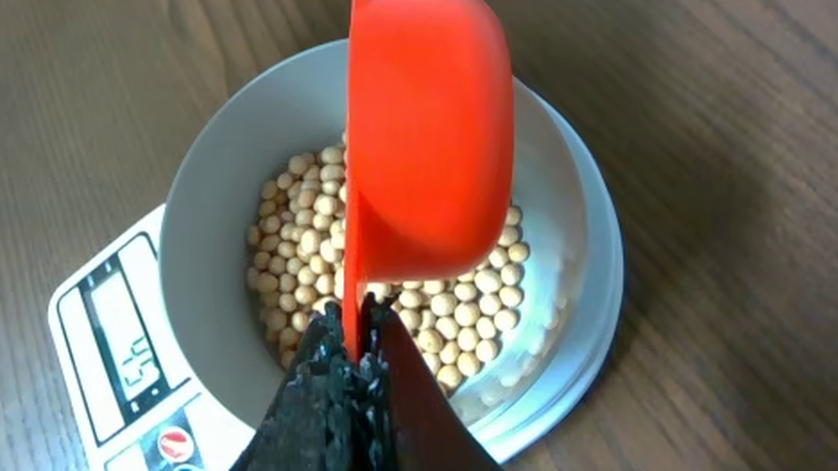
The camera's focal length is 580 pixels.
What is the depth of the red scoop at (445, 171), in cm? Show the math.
Actual span ≈ 2.7 cm
Endpoints: (347, 169), (510, 173)
Span in the image = √((510 − 347)² + (173 − 169)²) = 163 px
Distance from the camera = focal length × actual span ÷ span in the image = 580 × 2.7 ÷ 163 = 9.6 cm
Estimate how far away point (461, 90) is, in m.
0.094
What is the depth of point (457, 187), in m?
0.092
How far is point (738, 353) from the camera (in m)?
0.192
